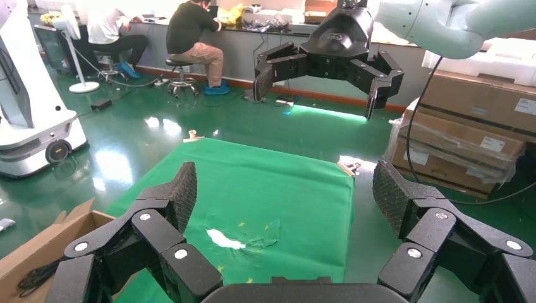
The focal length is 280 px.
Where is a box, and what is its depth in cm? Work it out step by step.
Location: (488, 103)
Opposite edges: (476, 127), (488, 78)
Size in pixels = √((488 − 476)² + (127 − 78)²) = 50 px
True size ≈ 29.7 cm
Depth = focal length × true size / size in pixels = 280 × 29.7 / 50 = 166.3 cm
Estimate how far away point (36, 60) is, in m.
1.946
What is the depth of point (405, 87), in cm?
281.0
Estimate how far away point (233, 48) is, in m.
3.522
